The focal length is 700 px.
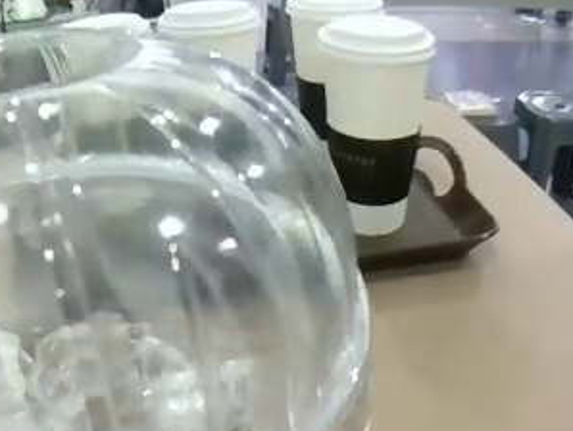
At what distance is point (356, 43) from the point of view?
494 millimetres

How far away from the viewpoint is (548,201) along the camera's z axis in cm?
64.3

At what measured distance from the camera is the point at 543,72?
12.817ft

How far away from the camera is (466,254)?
56.2 cm

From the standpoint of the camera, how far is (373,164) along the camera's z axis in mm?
537

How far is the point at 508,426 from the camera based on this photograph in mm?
398

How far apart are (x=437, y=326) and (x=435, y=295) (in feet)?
0.121

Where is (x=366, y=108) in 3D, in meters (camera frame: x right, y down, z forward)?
(0.060, -0.079, 0.512)

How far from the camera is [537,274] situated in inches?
21.10

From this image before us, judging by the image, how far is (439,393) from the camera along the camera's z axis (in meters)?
0.424

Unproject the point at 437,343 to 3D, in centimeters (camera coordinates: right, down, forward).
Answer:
(10.5, 8.5, 46.6)

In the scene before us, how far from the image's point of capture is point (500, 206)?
632 mm

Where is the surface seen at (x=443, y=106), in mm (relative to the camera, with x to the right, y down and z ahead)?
(198, -137, 857)
